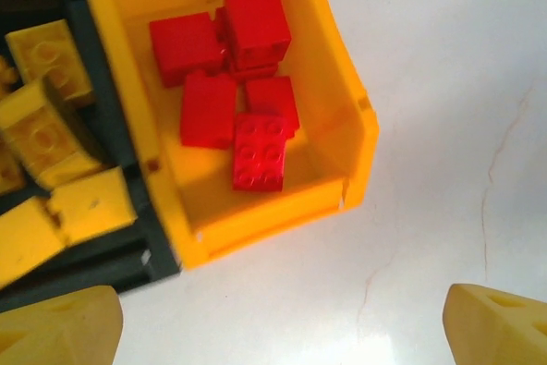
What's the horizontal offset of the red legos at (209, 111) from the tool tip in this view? left 4.4 centimeters
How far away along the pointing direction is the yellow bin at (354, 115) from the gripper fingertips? 12.4 centimeters
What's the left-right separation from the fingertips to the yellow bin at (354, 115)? right 4.1 centimeters
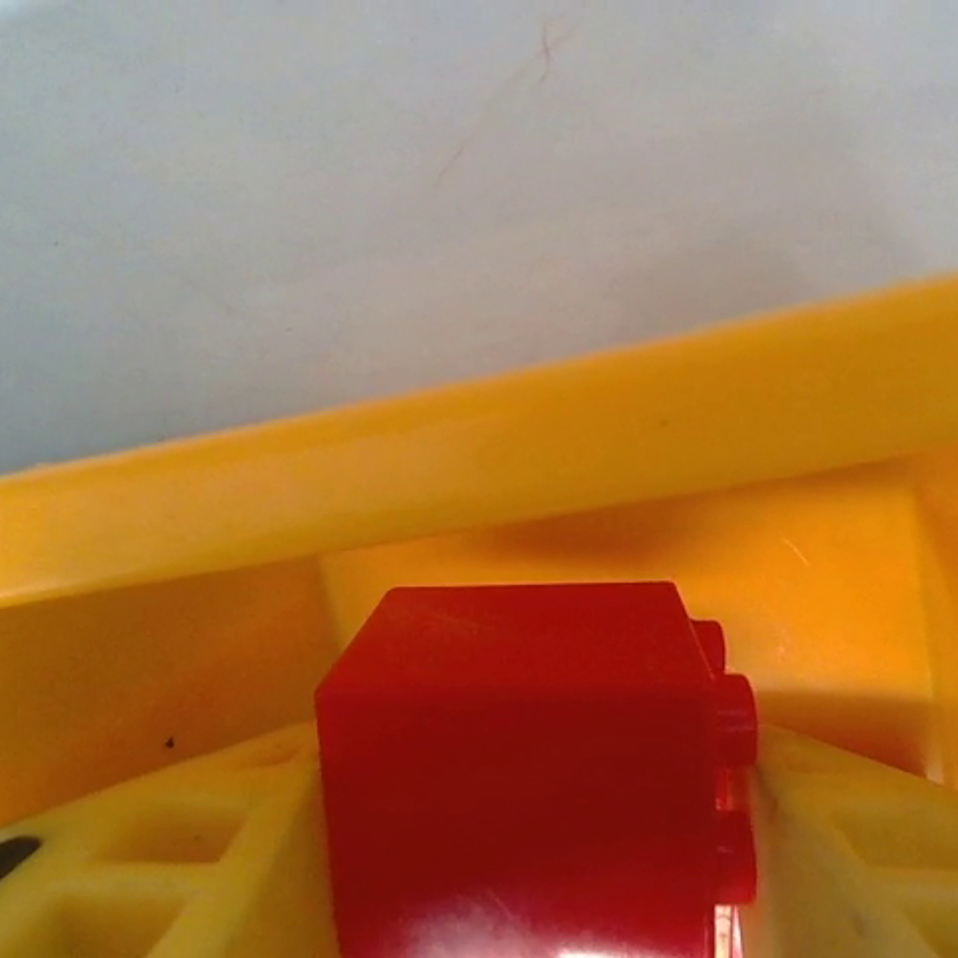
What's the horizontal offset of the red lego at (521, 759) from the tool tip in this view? left 0.3 centimeters
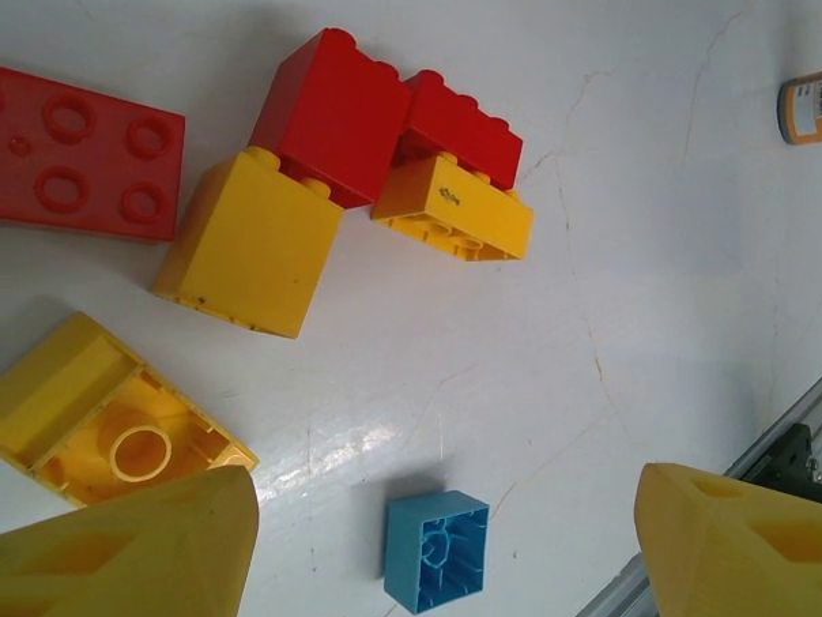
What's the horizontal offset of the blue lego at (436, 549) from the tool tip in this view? left 0.2 centimeters
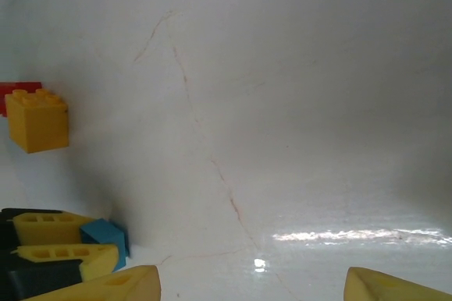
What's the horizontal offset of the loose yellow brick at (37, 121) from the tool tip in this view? left 16.6 centimeters
